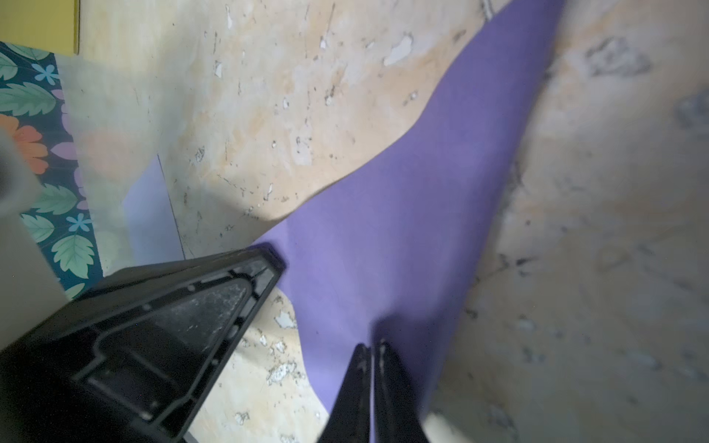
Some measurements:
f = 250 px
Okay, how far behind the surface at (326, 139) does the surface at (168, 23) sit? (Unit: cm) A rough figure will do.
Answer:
~6 centimetres
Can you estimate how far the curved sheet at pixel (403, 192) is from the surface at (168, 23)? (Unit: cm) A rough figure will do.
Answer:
~20 centimetres
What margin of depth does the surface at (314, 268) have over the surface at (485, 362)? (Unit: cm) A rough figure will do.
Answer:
~3 centimetres
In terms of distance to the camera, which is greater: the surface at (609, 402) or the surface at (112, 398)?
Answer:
the surface at (112, 398)
